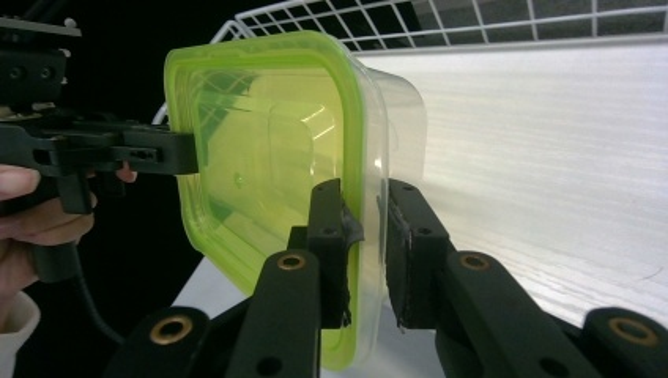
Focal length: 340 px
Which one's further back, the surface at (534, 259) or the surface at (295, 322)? the surface at (534, 259)
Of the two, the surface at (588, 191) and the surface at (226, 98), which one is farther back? the surface at (226, 98)
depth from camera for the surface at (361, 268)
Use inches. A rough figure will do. 4 inches
